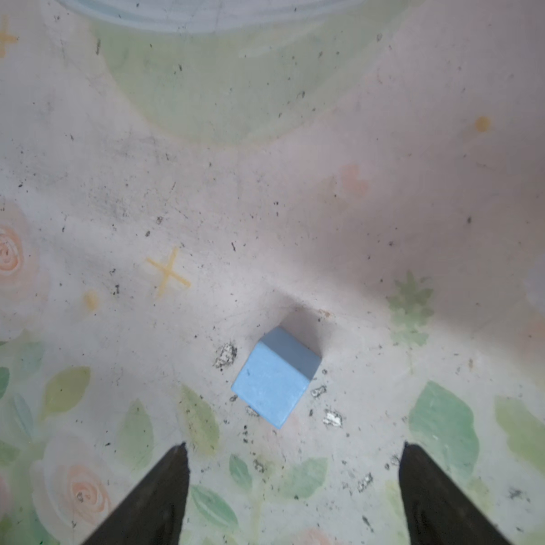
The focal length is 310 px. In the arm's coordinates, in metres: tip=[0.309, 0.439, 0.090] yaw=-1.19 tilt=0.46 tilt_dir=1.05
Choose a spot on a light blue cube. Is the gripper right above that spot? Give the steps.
Light blue cube: at (277, 373)
Going straight down, the gripper lands at: (332, 372)
Error right in the picture ≈ -0.020 m
Error up in the picture ≈ 0.008 m
Picture right, in the arm's axes = (cos(yaw), sin(yaw)) = (cos(-1.19), sin(-1.19)) = (0.372, -0.928)
Picture up, in the arm's axes = (-sin(yaw), cos(yaw)) = (0.928, 0.372)
Move = error right × picture right + error up × picture up = -0.020 × (0.372, -0.928) + 0.008 × (0.928, 0.372) = (0.000, 0.022) m
Goal = tip + move = (0.309, 0.439) + (0.000, 0.022) = (0.309, 0.461) m
Length of the move = √(0.000² + 0.022²) = 0.022 m
Lined up (within 0.02 m)? 0.022 ≥ 0.02, so no
